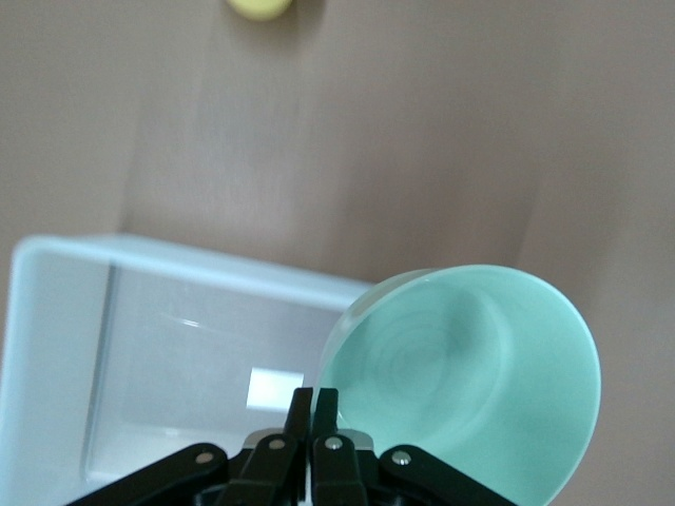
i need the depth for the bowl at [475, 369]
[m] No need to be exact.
0.20 m

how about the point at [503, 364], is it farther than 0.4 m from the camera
no

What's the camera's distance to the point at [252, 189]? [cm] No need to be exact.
33 cm

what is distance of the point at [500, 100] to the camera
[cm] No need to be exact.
33 cm

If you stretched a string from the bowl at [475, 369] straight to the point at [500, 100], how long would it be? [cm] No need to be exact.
24 cm

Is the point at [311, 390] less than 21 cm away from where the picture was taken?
yes

